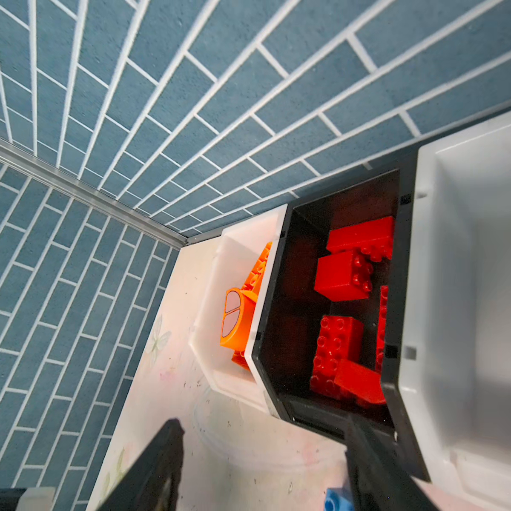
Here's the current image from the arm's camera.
Which half of the picture would contain the red lego at (344,270), right or left, after a flip that keeps the left and right edges where they are? right
In a 1x2 grid whose cells are indexed by increasing x, which cell contains the red lego at (344,270), column 0 or column 1? column 1
